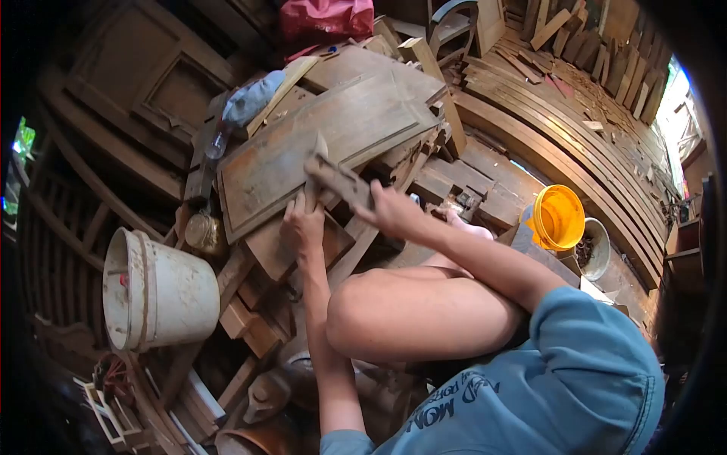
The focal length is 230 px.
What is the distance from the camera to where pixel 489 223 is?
102.6cm

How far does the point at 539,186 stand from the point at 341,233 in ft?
4.144

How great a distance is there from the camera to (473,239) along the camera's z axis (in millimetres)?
307

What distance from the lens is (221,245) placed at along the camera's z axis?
0.602 meters

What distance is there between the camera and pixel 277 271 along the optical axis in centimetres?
48.2

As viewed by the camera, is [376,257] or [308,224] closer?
[308,224]

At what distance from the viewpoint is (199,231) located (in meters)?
0.535

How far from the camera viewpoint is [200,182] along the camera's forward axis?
0.552 meters

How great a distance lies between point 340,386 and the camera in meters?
0.323

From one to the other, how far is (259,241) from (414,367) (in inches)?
17.90

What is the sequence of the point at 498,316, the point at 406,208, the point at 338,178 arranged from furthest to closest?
the point at 338,178 → the point at 406,208 → the point at 498,316

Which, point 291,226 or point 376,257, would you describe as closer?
point 291,226

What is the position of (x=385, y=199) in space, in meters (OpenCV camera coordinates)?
(0.042, -0.057, 0.401)

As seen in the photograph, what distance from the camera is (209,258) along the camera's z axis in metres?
0.675

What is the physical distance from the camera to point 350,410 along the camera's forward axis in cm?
28.0

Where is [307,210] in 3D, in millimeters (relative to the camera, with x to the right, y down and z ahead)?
(-104, -44, 446)

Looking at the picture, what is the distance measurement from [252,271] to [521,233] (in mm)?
774

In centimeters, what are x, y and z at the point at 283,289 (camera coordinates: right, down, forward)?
(-22.3, 16.4, 64.1)

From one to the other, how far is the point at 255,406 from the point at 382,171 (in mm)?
815

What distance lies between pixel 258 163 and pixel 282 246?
22.9cm

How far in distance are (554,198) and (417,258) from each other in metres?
0.748

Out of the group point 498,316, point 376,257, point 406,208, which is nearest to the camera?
point 498,316
